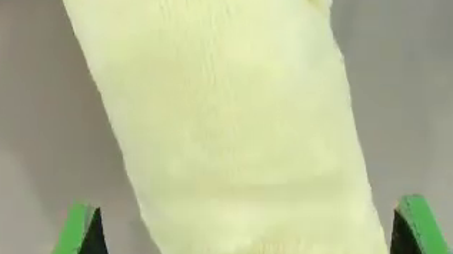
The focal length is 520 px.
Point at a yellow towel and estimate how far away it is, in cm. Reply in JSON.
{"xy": [213, 120], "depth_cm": 13.9}
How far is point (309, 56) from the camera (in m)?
0.140
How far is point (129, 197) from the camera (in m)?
0.210
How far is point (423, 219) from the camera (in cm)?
12.1
